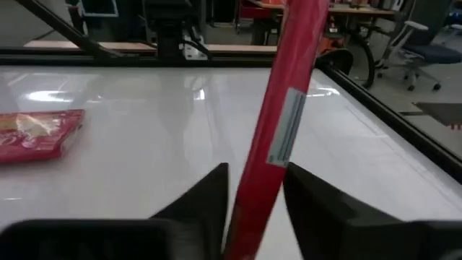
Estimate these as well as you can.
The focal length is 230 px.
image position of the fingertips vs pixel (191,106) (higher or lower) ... lower
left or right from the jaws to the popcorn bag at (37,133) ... left
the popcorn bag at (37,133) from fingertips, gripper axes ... left by 24.5 cm; down by 4.4 cm; forward by 16.2 cm
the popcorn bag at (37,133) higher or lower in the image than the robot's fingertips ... higher
